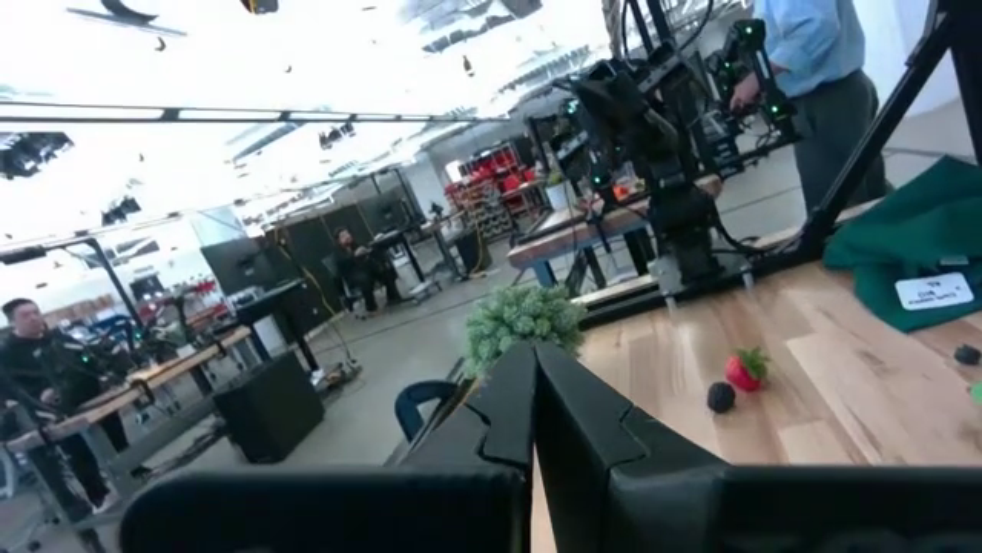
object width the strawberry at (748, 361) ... 39 mm.
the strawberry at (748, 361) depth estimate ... 446 mm.
